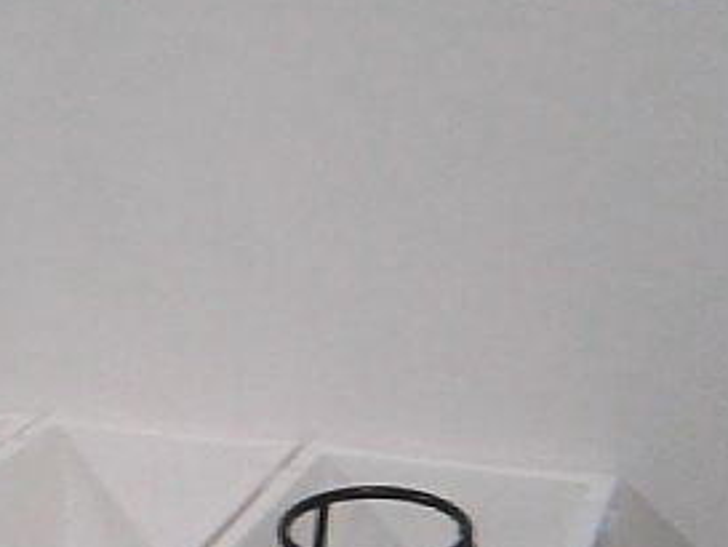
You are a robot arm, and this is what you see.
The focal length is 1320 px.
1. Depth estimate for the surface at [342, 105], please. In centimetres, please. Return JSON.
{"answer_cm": 64.2}
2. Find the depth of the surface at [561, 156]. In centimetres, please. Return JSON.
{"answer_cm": 61.8}
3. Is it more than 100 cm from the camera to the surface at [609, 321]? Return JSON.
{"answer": false}
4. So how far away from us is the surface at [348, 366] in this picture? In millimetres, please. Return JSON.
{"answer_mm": 674}
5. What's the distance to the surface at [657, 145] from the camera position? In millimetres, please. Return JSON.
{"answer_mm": 606}
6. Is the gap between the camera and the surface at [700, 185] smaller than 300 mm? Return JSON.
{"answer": false}
